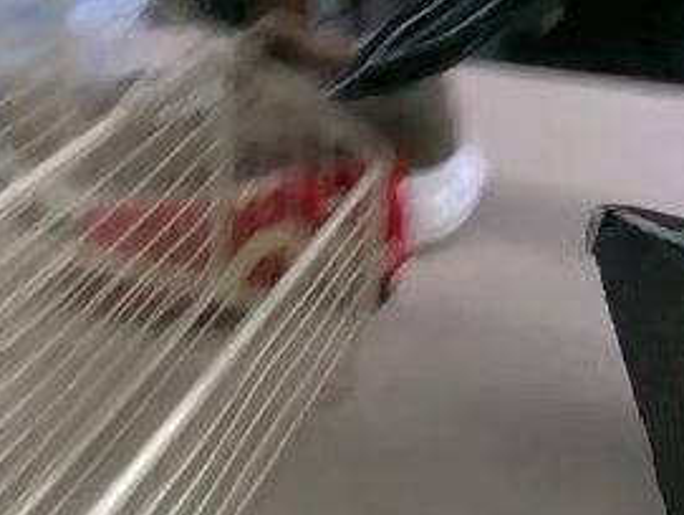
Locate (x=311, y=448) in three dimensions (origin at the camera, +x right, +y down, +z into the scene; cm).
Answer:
(-1.3, 7.3, 39.5)

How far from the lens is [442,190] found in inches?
20.43

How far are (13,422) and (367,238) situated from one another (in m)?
0.16

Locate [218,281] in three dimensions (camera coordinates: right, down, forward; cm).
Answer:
(-5.4, 1.0, 43.5)

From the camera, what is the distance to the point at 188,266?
43.4cm

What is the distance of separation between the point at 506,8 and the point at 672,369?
24.4 centimetres

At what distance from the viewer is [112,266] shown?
0.44 metres

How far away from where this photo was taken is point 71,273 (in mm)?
449

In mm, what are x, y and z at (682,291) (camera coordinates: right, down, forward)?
(28, 3, 91)

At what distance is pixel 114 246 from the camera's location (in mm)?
440

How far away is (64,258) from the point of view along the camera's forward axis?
447 mm

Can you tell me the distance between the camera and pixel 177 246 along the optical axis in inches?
17.02

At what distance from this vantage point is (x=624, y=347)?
0.10 metres

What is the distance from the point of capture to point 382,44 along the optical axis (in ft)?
1.03
